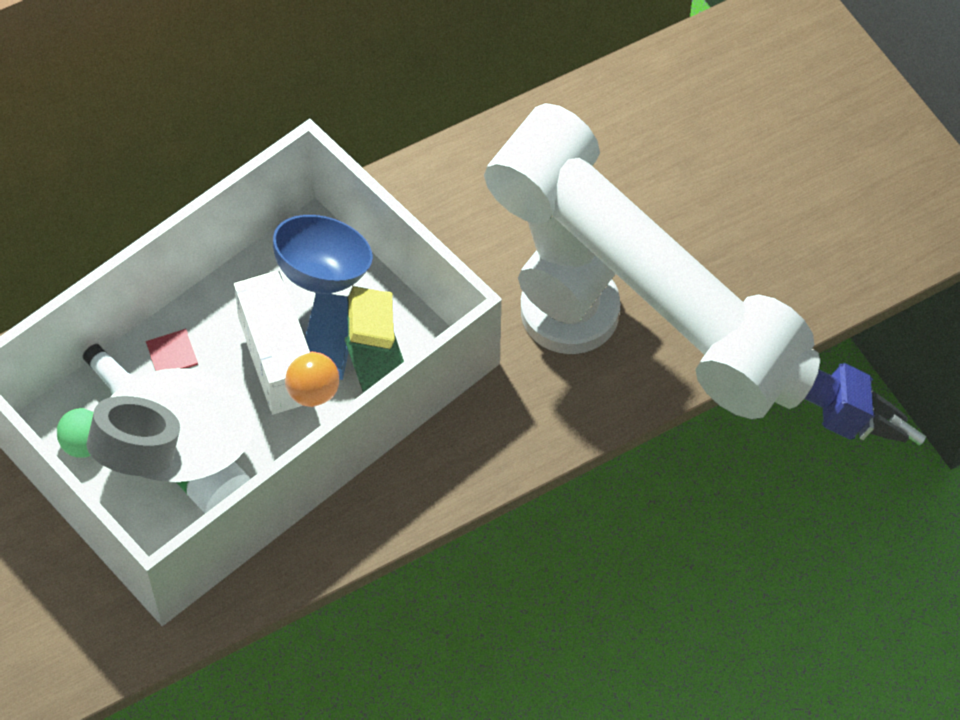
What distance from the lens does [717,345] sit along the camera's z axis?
2.94 meters

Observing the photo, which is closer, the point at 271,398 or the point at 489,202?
the point at 271,398

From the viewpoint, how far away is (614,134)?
3.49 m

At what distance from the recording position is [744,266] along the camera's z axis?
3368 mm

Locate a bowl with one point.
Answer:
(321,253)

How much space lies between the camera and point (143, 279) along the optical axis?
3.24 meters

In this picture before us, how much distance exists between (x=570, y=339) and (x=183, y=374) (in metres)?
0.54

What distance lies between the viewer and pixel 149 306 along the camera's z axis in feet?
10.82

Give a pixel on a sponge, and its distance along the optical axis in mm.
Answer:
(370, 318), 3167 mm

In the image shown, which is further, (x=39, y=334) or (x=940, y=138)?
(x=940, y=138)

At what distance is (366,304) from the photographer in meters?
3.18

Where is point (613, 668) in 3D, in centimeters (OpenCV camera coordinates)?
(21.8, 50.3, 381.9)

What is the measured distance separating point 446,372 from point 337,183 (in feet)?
1.12

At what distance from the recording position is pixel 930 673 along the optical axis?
3.82 m

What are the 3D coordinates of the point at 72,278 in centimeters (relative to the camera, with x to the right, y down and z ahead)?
(-66.8, -13.4, 384.3)

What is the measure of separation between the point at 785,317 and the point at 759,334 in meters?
0.04

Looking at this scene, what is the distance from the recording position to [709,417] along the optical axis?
4.06 meters

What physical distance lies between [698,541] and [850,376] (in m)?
0.98
